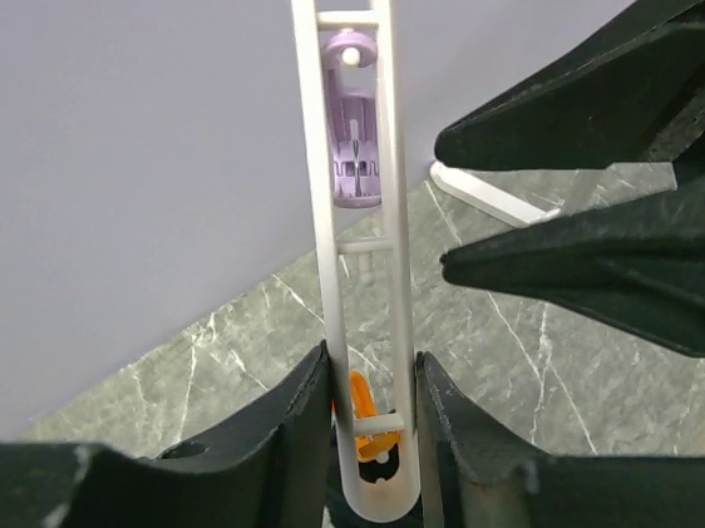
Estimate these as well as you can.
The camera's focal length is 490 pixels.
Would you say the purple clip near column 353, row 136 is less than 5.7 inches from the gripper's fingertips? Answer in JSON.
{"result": true}

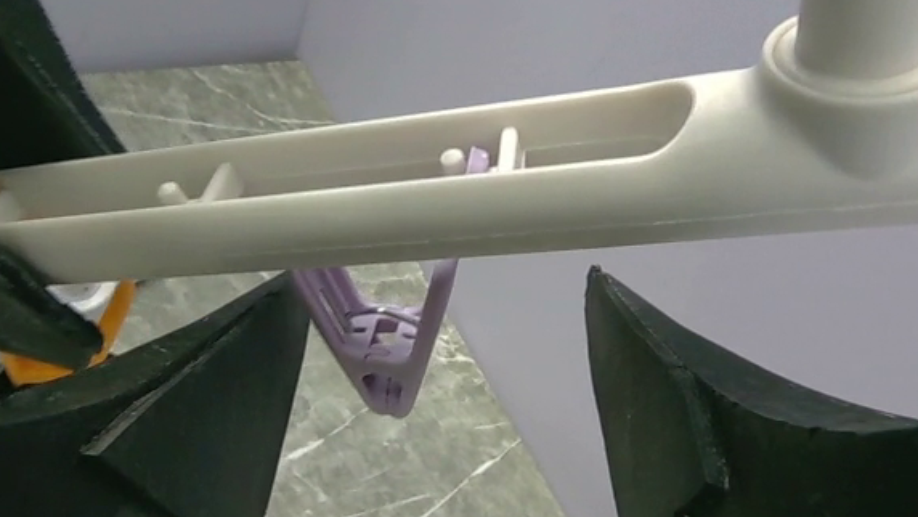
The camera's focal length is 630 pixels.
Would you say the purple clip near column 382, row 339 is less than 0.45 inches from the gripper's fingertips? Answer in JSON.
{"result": false}

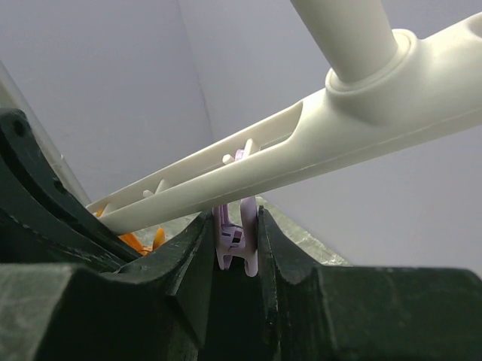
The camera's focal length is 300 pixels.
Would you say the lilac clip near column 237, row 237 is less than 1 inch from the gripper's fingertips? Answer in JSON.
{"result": true}

